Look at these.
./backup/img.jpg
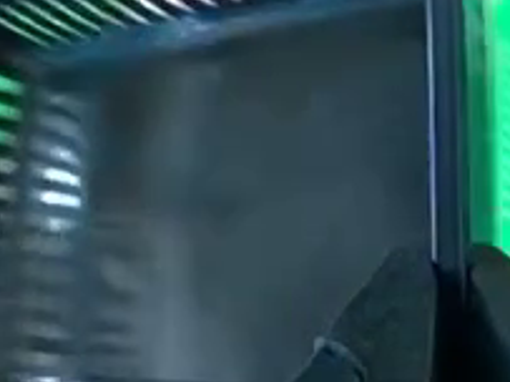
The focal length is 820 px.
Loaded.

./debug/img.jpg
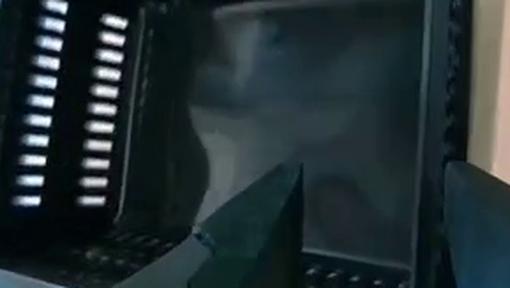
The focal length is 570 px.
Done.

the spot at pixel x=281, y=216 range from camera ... 8.2 centimetres
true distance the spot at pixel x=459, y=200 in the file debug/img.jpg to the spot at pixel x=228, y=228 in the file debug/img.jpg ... 4.0 centimetres
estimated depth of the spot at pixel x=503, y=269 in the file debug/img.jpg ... 7.8 centimetres
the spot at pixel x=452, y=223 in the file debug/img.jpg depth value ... 9.8 centimetres
